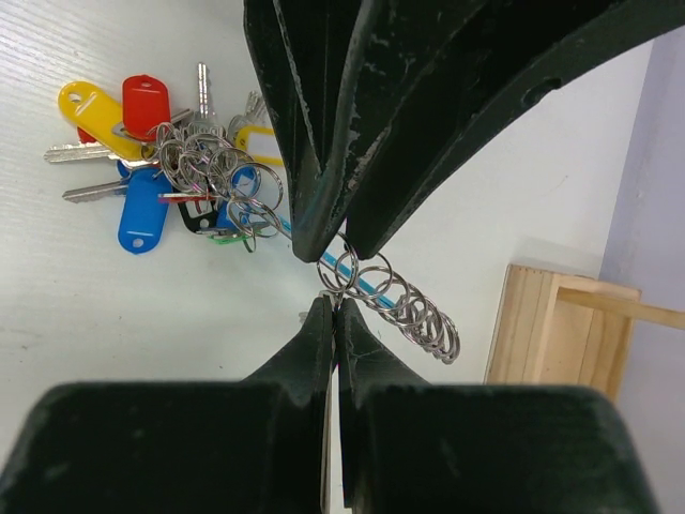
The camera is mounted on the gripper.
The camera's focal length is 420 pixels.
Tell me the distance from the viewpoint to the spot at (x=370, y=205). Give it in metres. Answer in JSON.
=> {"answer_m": 0.135}
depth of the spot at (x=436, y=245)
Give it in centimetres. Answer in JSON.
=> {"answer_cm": 37.7}
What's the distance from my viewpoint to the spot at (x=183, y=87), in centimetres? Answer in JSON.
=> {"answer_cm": 23.6}
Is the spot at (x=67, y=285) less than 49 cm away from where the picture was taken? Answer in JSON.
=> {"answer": true}
